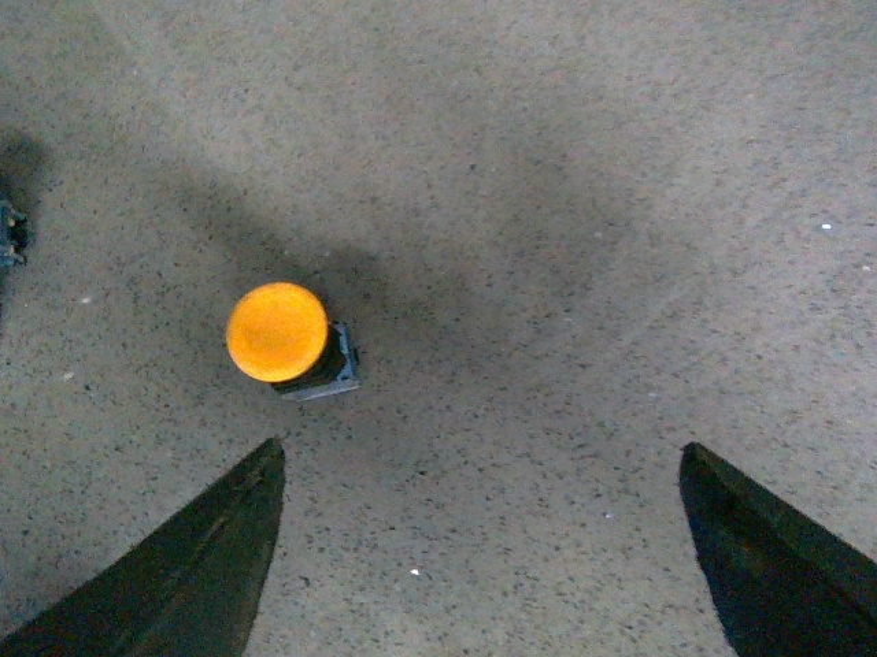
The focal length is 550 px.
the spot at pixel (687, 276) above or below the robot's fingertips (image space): Above.
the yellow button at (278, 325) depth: 194 millimeters.
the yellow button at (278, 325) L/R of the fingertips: Left.
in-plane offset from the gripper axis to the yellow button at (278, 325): 65 millimeters left, 24 millimeters down.
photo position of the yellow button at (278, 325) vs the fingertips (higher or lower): Higher.
